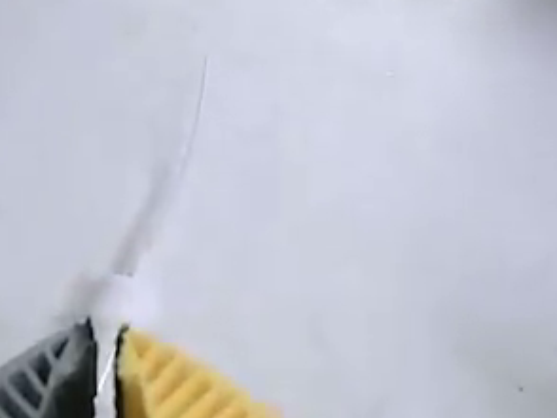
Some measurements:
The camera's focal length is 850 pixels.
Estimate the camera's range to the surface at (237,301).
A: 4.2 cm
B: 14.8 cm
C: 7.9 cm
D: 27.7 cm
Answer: D
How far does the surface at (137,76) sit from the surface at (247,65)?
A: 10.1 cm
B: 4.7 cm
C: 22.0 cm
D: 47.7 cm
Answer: B
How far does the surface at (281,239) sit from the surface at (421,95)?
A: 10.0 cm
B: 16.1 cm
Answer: A
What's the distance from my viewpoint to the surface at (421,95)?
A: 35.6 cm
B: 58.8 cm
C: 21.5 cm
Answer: A
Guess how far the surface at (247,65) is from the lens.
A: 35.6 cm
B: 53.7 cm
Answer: A
